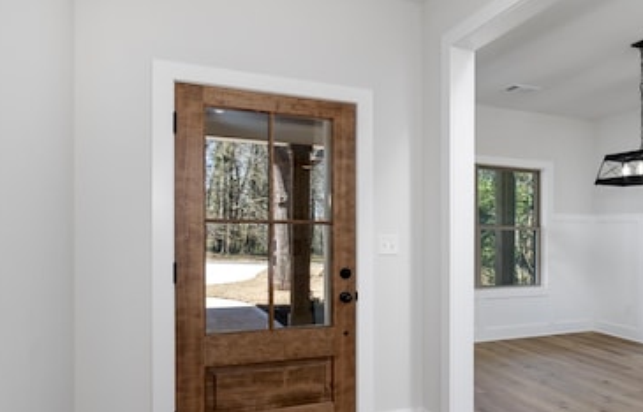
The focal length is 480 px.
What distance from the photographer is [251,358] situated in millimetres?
2846

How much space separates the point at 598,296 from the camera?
235 inches

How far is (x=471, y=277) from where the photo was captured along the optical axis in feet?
9.29

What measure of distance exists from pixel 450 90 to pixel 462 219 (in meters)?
0.79

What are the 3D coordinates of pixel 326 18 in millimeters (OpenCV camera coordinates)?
(57, -1173, 3058)

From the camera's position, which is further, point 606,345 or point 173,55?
point 606,345

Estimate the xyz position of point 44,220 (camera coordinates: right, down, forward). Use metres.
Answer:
(-1.08, 0.06, 2.11)

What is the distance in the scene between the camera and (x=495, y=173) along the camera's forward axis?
597cm

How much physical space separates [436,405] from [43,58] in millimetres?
2710

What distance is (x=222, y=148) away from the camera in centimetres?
289

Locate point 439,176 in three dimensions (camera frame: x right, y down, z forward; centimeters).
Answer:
(76, -18, 295)

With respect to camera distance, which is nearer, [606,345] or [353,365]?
[353,365]

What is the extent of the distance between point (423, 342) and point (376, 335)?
339 millimetres

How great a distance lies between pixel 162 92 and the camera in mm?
2771

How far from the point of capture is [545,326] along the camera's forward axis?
581 cm

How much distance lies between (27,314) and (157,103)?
4.32 feet

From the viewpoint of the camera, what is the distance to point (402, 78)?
10.4ft

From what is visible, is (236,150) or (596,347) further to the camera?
(596,347)

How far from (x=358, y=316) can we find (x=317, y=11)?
1923 millimetres

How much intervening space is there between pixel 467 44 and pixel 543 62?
1720mm

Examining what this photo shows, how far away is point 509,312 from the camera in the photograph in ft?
18.7
